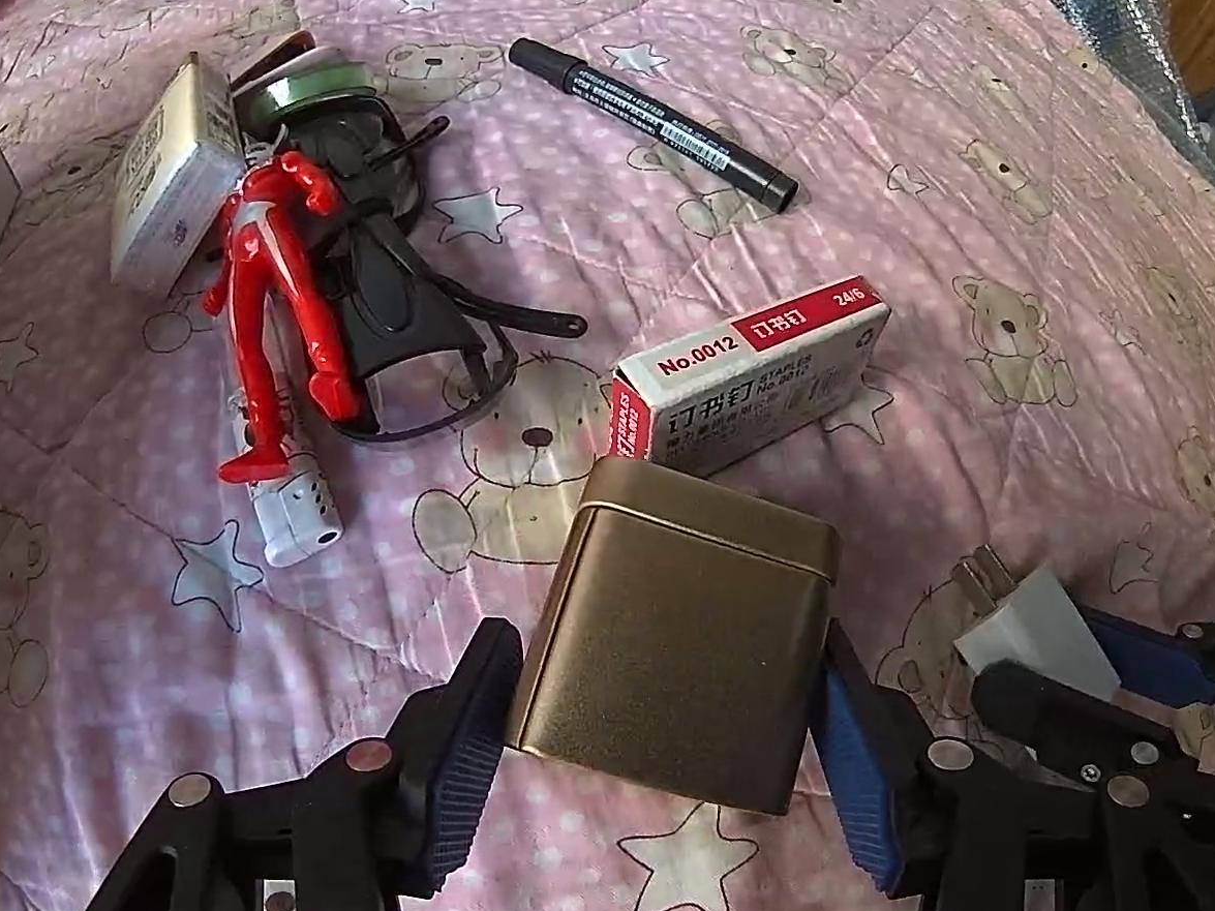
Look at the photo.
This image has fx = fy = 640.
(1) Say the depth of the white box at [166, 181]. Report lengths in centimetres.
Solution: ~12.5 cm
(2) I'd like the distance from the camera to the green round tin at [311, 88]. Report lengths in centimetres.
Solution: ~16.3 cm
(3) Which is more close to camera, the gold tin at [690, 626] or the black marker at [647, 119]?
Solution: the gold tin
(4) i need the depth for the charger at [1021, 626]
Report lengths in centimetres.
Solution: ~13.2 cm
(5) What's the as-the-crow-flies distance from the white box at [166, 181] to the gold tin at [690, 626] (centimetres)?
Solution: ~17.9 cm
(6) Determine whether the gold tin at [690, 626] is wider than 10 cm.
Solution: no
